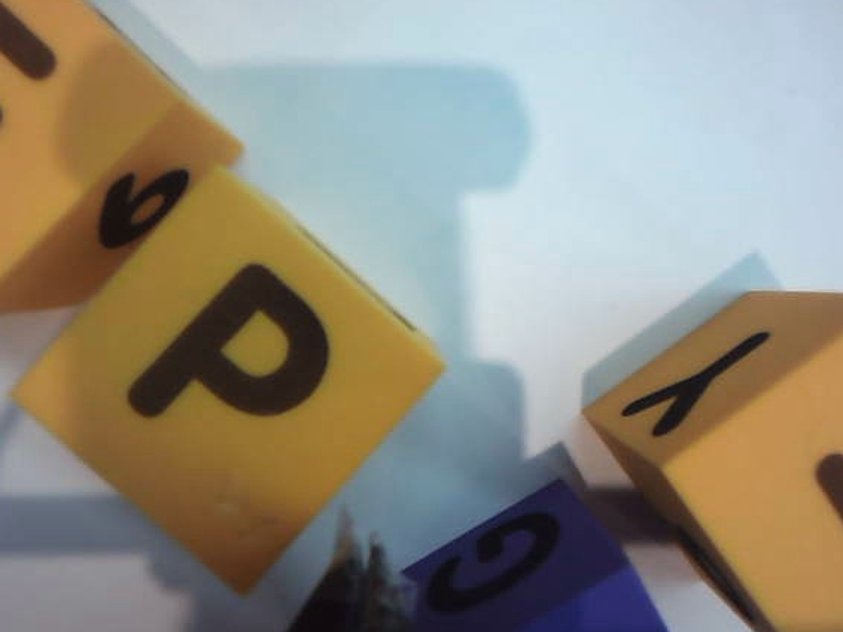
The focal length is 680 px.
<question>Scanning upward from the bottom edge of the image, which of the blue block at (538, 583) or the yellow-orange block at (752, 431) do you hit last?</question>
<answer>The yellow-orange block</answer>
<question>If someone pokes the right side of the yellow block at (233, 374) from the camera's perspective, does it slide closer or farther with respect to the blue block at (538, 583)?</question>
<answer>Farther</answer>
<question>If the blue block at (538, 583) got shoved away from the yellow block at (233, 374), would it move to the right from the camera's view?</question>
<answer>Yes</answer>
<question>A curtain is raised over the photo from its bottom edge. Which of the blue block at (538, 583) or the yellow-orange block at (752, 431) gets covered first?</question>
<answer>The blue block</answer>
